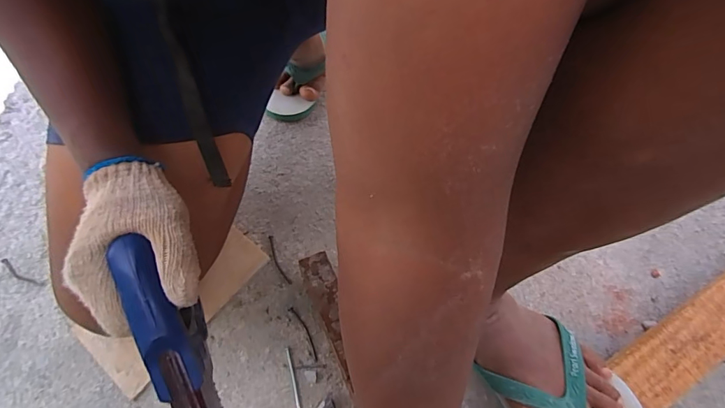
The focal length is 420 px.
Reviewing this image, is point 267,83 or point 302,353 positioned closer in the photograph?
point 267,83

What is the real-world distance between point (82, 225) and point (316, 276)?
0.318 meters

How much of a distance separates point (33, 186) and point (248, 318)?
1.328ft

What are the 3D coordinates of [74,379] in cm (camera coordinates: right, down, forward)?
(-34.6, 21.1, 50.3)

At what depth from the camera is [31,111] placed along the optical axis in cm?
70.1

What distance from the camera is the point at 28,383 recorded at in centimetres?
50.8

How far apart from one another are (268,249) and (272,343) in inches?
4.93

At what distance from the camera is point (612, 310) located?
20.90 inches

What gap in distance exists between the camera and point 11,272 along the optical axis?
22.72 inches

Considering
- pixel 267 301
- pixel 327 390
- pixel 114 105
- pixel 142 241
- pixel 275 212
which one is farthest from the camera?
pixel 275 212

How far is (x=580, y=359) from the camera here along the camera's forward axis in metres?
0.395

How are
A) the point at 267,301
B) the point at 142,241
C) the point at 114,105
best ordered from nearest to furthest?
the point at 142,241, the point at 114,105, the point at 267,301

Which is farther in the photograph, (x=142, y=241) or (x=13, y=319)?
(x=13, y=319)

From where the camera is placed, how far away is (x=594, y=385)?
1.243ft

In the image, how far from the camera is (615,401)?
367 millimetres

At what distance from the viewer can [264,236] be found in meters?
0.586

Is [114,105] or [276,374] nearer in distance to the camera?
[114,105]

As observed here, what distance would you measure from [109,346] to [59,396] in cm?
7.5

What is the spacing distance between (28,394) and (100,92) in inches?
15.78

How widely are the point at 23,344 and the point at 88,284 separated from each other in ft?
1.242

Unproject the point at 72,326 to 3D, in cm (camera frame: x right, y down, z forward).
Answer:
(-36.7, 15.5, 53.1)

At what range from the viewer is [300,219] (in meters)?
0.611

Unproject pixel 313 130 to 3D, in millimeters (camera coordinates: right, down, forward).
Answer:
(-78, -117, 670)
